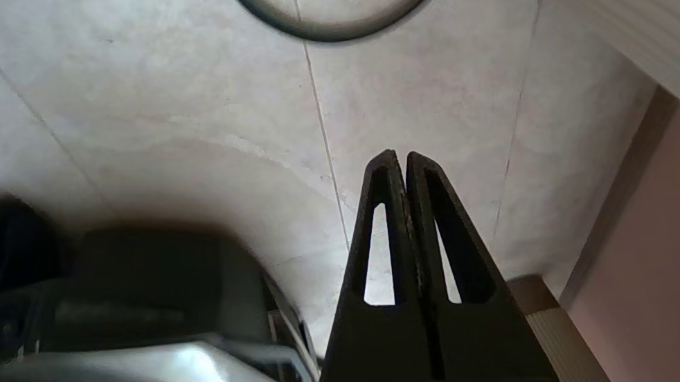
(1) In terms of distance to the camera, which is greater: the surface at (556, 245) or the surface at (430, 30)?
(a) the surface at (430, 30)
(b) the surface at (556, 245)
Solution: (b) the surface at (556, 245)
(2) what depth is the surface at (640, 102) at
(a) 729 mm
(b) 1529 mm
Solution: (a) 729 mm
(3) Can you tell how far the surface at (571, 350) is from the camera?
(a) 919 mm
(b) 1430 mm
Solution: (a) 919 mm
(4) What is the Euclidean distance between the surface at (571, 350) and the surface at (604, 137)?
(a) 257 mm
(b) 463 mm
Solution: (b) 463 mm
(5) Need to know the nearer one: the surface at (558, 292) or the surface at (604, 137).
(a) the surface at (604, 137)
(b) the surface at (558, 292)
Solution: (a) the surface at (604, 137)
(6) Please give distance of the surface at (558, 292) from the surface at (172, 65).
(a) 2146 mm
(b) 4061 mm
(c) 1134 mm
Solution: (c) 1134 mm
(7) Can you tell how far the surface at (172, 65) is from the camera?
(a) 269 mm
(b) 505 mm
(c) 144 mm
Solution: (b) 505 mm
